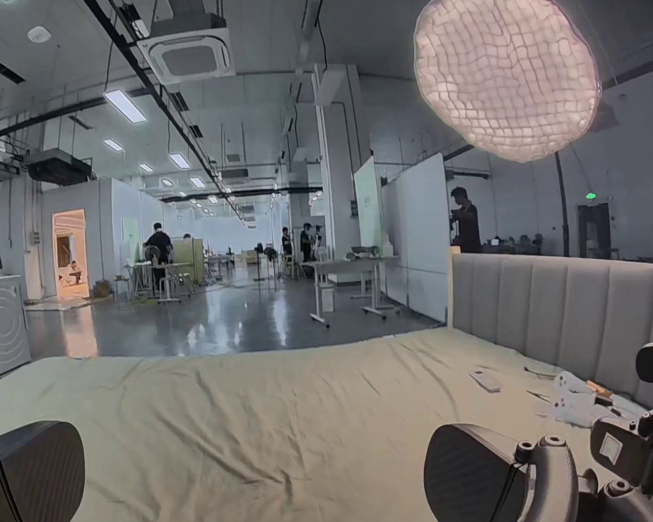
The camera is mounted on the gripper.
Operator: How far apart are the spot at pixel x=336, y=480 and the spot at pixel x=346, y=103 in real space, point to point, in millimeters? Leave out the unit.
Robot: 7332
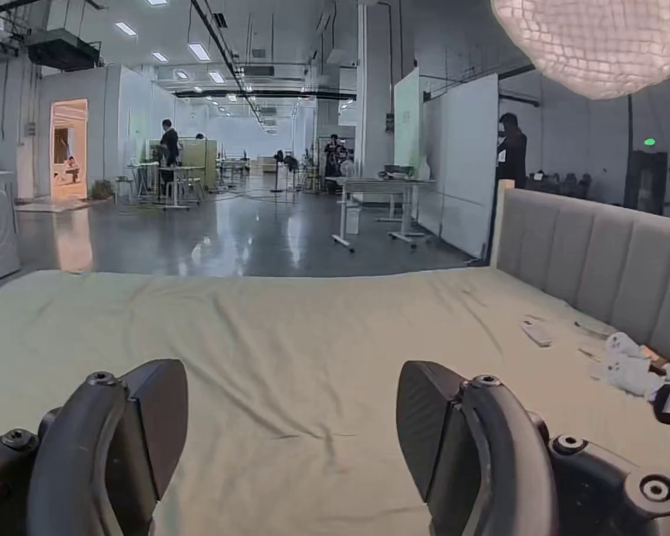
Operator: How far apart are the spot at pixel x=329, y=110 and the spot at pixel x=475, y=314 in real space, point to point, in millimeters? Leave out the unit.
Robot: 7342
